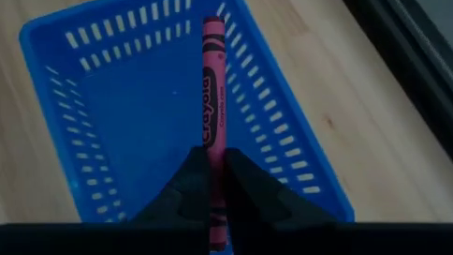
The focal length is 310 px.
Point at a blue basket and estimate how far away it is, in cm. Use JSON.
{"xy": [123, 115], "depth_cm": 19.7}
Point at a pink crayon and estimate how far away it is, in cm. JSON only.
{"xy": [212, 92], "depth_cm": 10.3}
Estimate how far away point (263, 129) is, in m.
0.181
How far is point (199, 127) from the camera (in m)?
0.200
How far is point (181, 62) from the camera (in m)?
0.209
